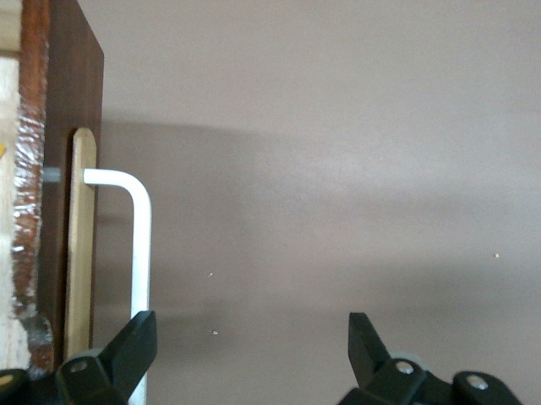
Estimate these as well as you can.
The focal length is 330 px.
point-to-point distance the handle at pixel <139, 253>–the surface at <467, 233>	340 mm.
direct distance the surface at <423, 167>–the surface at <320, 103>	130 mm.
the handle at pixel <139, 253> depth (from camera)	160 mm.
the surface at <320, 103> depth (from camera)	334 mm.
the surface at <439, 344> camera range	343 mm.
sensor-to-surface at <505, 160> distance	369 mm.
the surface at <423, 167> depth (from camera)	351 mm.
